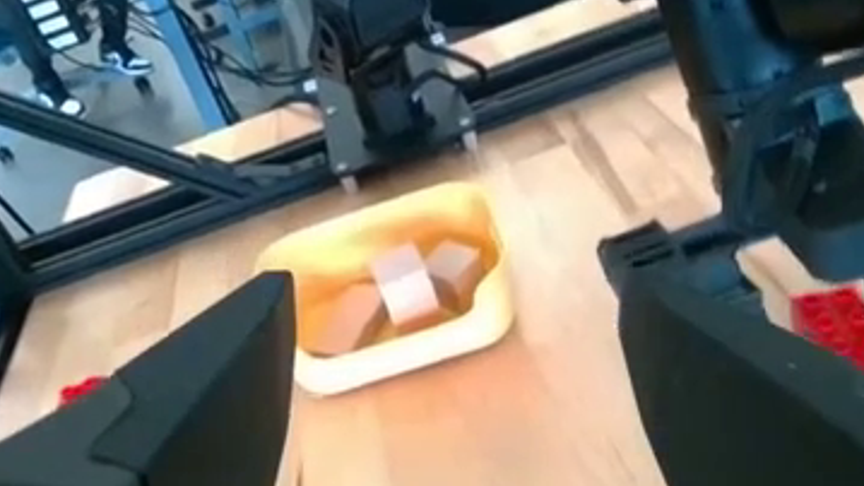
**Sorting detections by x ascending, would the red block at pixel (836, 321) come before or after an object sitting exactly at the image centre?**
after

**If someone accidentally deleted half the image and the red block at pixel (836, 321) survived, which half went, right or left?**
left

